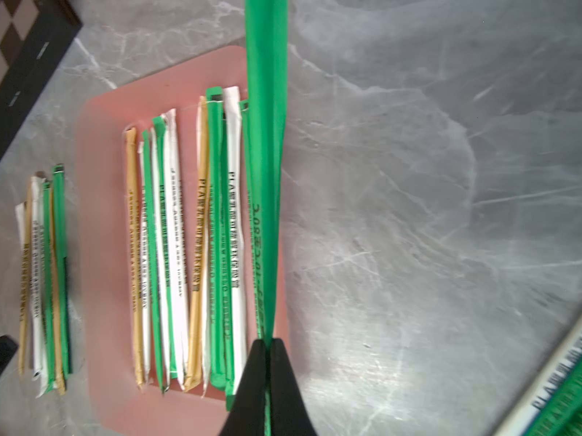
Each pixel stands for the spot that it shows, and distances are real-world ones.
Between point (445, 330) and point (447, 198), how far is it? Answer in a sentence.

As the crow flies, point (447, 198) to point (445, 330) is 8.0cm.

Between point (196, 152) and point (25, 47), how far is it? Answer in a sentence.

As the crow flies, point (25, 47) to point (196, 152) is 24.3cm.

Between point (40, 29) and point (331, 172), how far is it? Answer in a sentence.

As the crow flies, point (331, 172) to point (40, 29) is 34.8cm.

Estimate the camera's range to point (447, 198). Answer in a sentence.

The depth of point (447, 198) is 16.8cm.

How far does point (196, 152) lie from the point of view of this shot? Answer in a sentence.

Point (196, 152) has a depth from the camera of 21.6cm.

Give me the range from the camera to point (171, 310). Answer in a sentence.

Point (171, 310) has a depth from the camera of 21.6cm.

